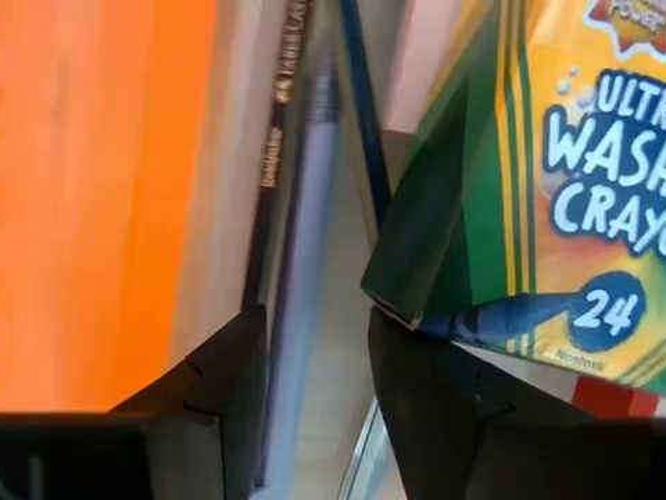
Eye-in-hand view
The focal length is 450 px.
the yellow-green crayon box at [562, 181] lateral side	Right
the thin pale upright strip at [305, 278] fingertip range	0.7 in
